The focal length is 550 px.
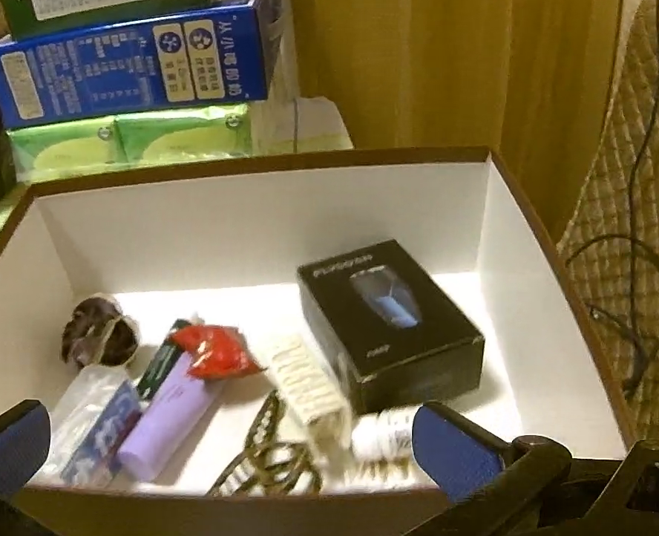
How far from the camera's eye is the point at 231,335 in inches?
14.26

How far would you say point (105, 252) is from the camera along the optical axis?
16.08 inches

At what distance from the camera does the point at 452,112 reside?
768mm

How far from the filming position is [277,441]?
324 mm

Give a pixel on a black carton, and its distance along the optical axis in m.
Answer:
[393,327], 0.325 m

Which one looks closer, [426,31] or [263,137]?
[263,137]

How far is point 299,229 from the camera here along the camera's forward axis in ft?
1.328

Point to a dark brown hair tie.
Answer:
[100, 338]

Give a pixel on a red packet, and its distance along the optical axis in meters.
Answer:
[214, 350], 0.346 meters

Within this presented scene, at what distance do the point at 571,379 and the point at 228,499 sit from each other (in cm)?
17.8

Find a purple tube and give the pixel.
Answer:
(171,409)

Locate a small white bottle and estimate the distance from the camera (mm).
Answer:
(381,430), 284 mm

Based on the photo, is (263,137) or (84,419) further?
(263,137)

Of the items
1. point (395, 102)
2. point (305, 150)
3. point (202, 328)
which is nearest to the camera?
point (202, 328)

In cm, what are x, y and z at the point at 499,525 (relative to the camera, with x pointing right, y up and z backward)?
(2.5, -3.5, -6.8)

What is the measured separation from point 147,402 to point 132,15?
0.332m

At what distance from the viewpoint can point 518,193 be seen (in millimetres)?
338

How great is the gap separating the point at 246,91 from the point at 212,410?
11.17 inches

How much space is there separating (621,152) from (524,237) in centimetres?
48.0

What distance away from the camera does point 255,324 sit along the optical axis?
0.411 m

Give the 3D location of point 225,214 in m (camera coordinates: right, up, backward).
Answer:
(-0.074, 0.039, -0.393)

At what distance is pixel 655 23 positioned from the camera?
1.861 feet
